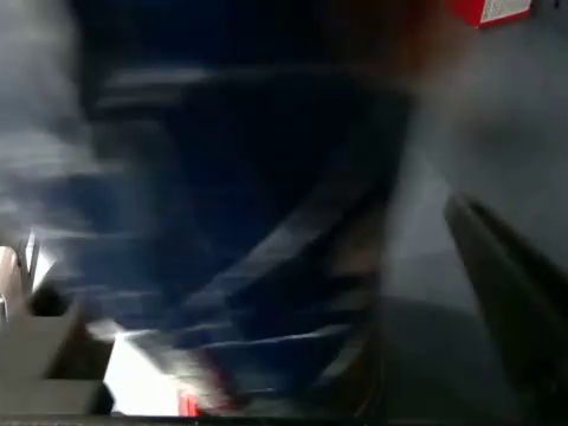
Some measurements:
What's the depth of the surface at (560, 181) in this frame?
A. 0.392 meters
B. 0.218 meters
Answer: B. 0.218 meters
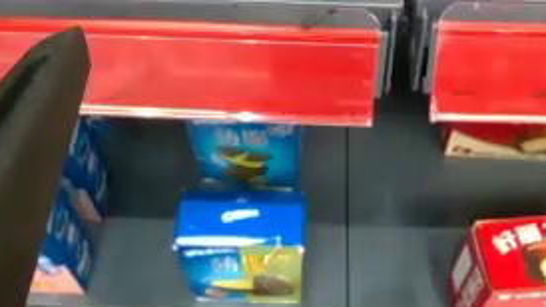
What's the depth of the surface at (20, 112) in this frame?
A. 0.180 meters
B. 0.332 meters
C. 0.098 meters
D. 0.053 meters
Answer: C. 0.098 meters
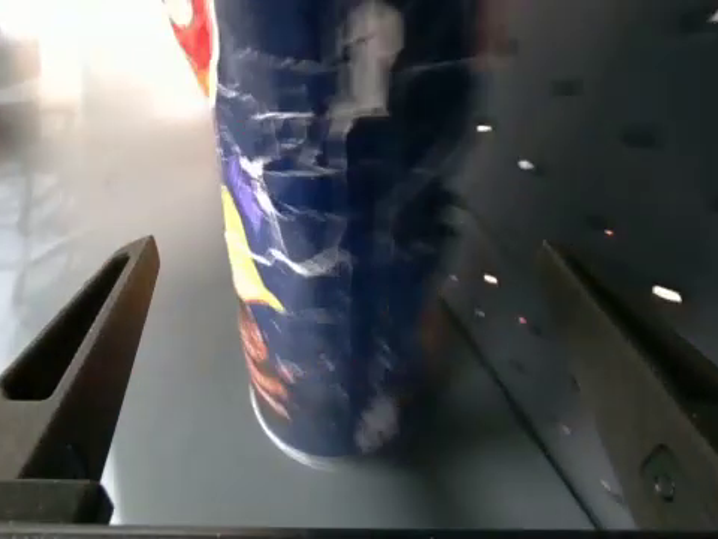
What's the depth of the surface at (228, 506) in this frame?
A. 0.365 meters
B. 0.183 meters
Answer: B. 0.183 meters
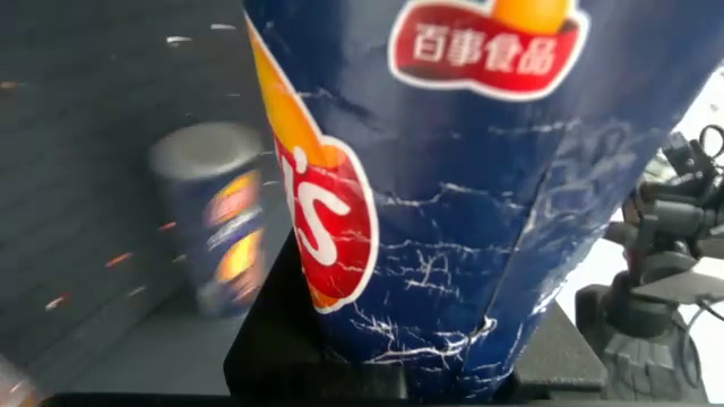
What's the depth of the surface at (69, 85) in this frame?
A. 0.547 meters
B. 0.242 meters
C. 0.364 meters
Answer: B. 0.242 meters
